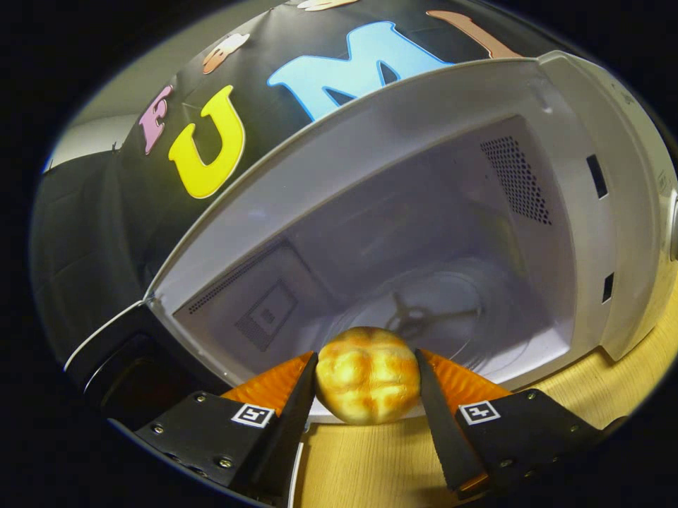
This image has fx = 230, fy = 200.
The vector from the bun at pixel (368, 385) to the open microwave at pixel (445, 127) has a length of 0.14 m.
The vector from the surface at (381, 102) to the surface at (479, 288) has a length of 0.22 m.
The vector from the surface at (196, 212) to the surface at (235, 219) has a length of 0.57 m.
